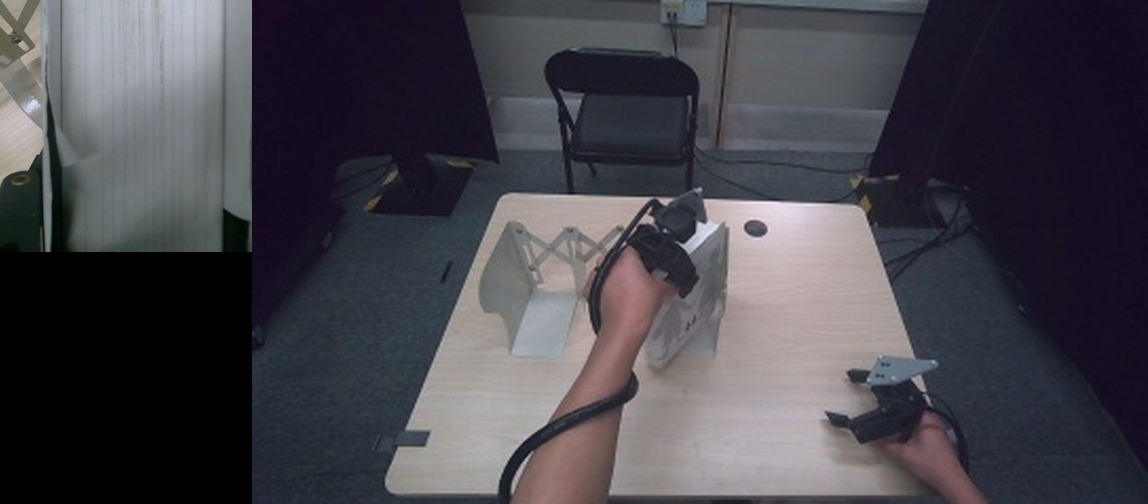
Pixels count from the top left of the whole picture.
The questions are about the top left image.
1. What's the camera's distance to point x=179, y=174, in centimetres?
6.7 centimetres from the camera.
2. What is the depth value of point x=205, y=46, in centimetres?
Roughly 6.6 centimetres.
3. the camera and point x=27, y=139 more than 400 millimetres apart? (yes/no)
no
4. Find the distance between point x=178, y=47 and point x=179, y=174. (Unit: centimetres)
Around 3.5 centimetres, point to point.
